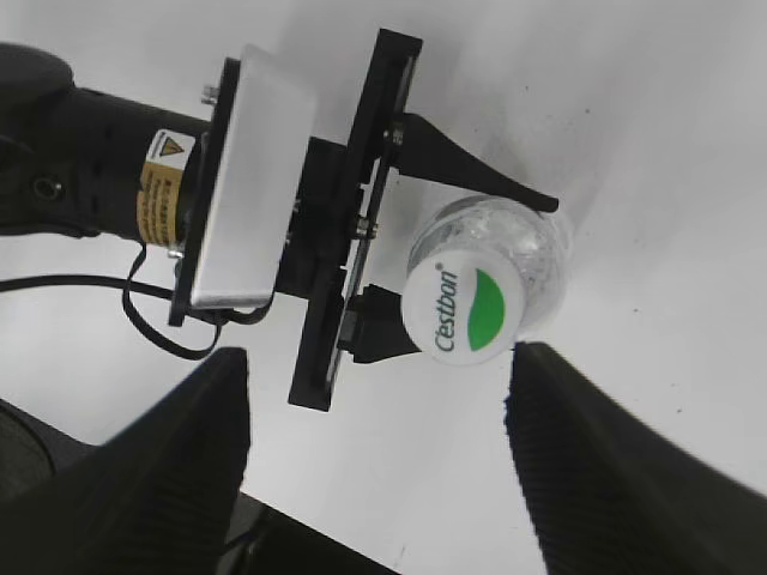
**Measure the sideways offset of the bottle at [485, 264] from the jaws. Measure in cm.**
Right by 2.7 cm

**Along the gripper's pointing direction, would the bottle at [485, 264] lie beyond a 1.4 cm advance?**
Yes

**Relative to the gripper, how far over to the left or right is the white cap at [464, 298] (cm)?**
Right by 2.1 cm

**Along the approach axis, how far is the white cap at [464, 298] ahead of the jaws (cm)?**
Roughly 2.9 cm

